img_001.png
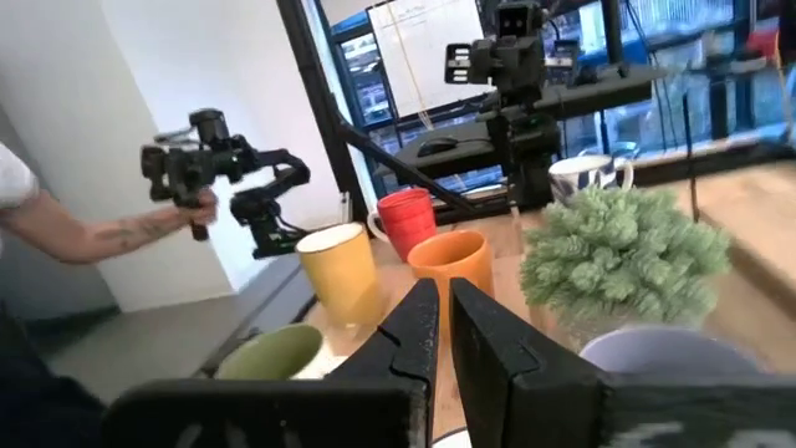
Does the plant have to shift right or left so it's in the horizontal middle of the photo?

left

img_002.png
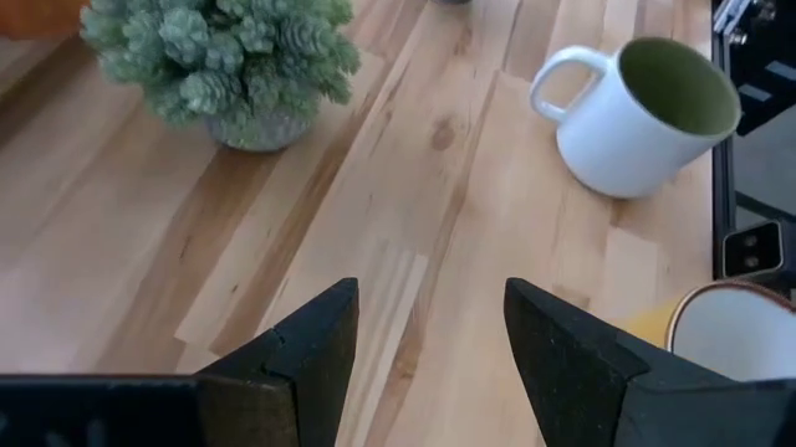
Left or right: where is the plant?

left

